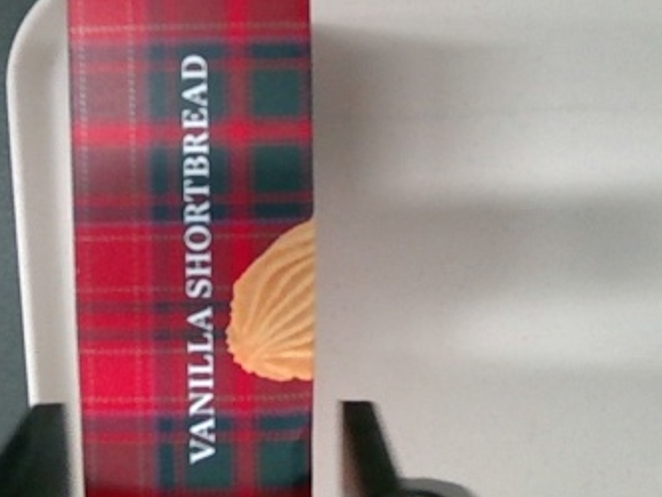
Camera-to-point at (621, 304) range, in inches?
9.3 inches
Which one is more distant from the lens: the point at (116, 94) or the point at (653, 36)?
The point at (653, 36)
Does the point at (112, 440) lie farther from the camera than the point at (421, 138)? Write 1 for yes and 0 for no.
0
